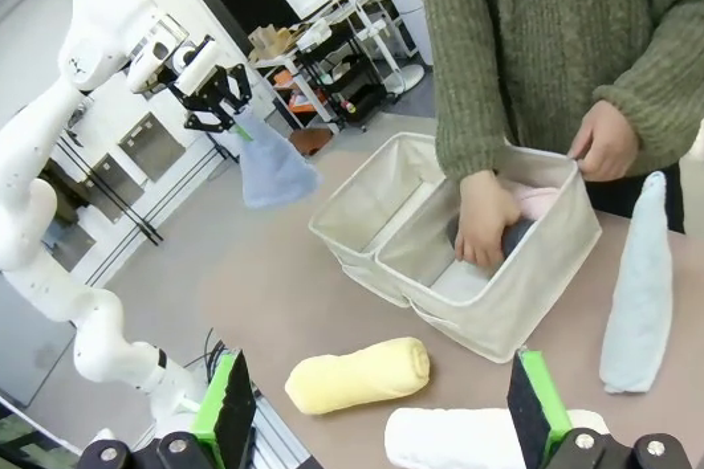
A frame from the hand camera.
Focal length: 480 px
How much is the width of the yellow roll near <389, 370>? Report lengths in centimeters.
7.8
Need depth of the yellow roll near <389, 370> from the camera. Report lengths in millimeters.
668
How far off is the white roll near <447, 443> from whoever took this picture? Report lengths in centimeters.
53.9
